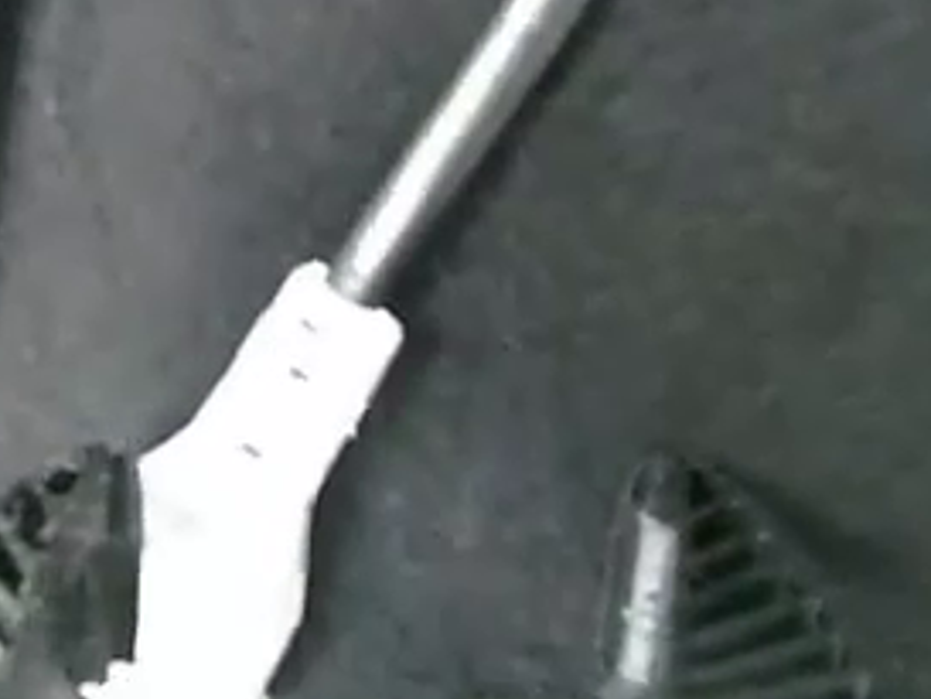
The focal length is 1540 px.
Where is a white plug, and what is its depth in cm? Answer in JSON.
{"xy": [237, 479], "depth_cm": 12.4}
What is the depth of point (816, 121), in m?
0.110
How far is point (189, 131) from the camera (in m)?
0.122
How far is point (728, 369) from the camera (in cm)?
11.7
